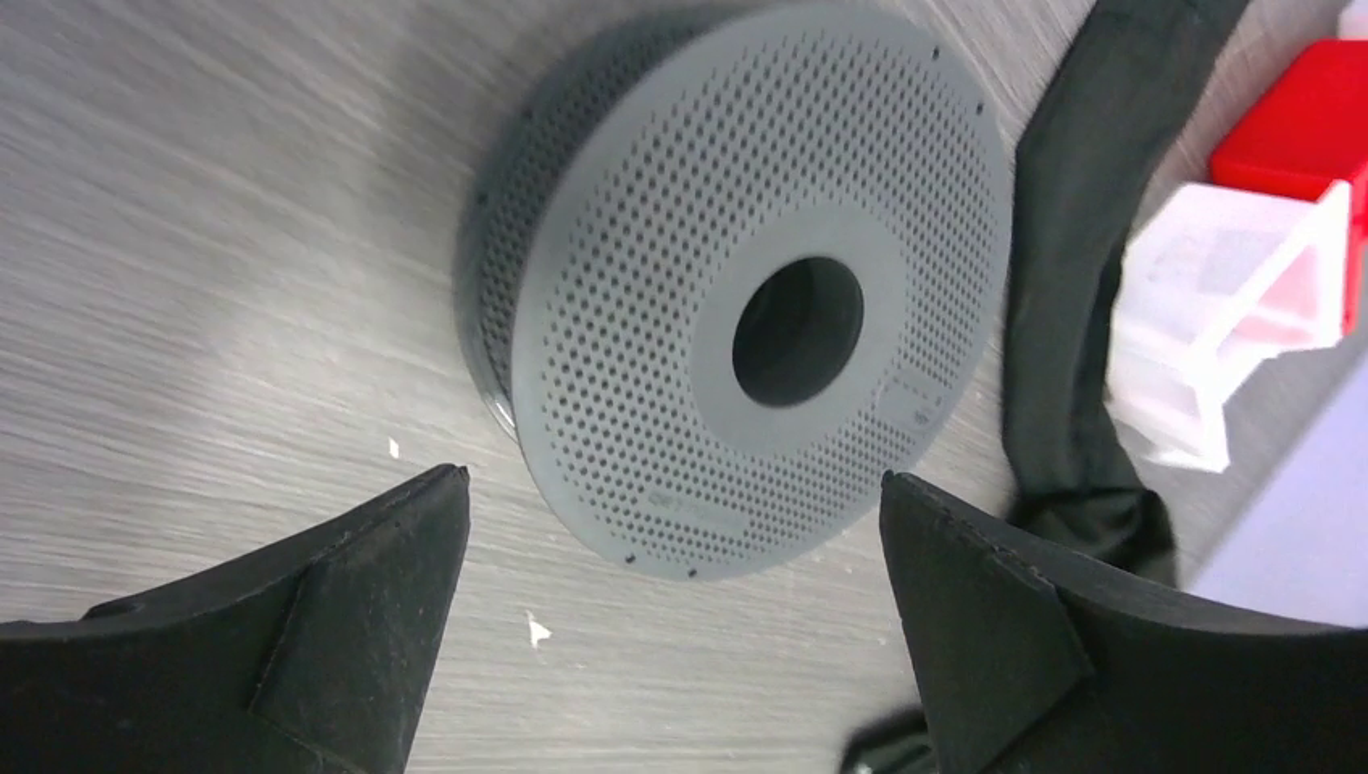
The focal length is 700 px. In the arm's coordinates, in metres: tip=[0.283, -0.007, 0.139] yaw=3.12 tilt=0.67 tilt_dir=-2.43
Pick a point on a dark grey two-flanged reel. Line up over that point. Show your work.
Dark grey two-flanged reel: pixel (738, 224)
Going straight down, the gripper lands at: (568, 376)
Error right in the image ≈ 0.053 m
Error up in the image ≈ 0.037 m
Image right, in the arm's axes = (cos(yaw), sin(yaw)) = (cos(3.12), sin(3.12)) = (-1.000, 0.022)
Image up, in the arm's axes = (-sin(yaw), cos(yaw)) = (-0.022, -1.000)
Move = error right × image right + error up × image up = 0.053 × (-1.000, 0.022) + 0.037 × (-0.022, -1.000) = (-0.054, -0.036) m
New position = tip + move = (0.283, -0.007) + (-0.054, -0.036) = (0.229, -0.043) m
Distance to move = √((-0.054)² + (-0.036)²) = 0.065 m
Lined up already (within 0.02 m)? 0.065 ≥ 0.02, so no
